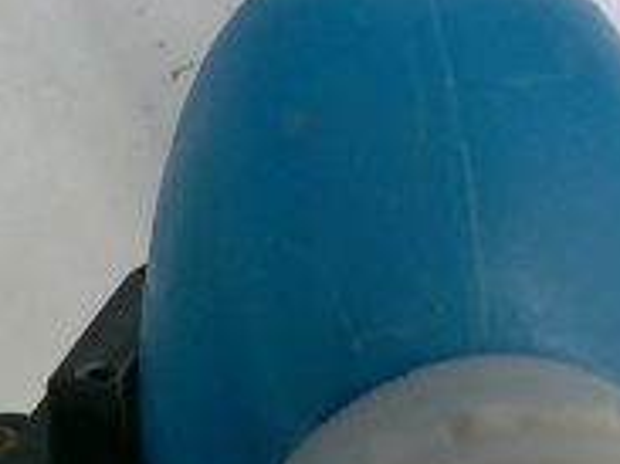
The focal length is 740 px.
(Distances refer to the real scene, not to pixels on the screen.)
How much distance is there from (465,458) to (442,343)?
0.056ft

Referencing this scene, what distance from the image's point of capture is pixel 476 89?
0.082 meters

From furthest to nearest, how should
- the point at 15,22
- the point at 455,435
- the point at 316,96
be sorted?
the point at 15,22 → the point at 316,96 → the point at 455,435

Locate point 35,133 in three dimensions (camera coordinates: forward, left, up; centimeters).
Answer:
(21.7, 7.9, 2.8)

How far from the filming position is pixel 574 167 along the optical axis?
0.266 feet

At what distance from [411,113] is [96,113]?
0.155 metres

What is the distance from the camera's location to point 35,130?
217 millimetres

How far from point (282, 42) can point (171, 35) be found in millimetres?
135

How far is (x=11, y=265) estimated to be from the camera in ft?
0.727

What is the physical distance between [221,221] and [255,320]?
0.012 meters

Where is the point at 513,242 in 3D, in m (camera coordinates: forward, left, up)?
(0.076, -0.021, -0.001)

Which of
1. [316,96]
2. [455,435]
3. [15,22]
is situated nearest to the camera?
[455,435]

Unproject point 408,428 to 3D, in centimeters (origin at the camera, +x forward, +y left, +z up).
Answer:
(6.4, -0.9, -1.7)

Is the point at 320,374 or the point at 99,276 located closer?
the point at 320,374

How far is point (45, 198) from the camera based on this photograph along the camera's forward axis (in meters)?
0.219

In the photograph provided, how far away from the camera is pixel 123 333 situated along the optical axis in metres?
0.101

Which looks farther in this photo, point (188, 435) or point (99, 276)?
point (99, 276)

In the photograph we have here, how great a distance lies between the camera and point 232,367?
7.9 cm

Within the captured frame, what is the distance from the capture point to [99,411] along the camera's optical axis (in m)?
0.088

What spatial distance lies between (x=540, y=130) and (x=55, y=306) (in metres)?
0.177

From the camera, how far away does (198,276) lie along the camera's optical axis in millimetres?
84

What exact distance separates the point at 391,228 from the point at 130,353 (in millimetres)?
40

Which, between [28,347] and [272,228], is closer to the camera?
[272,228]
